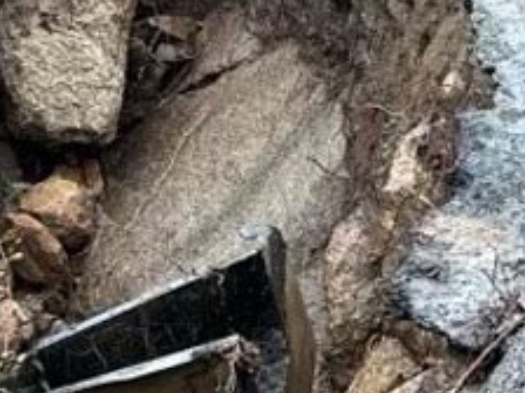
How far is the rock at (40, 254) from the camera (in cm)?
659.4
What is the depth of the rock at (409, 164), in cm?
444.5
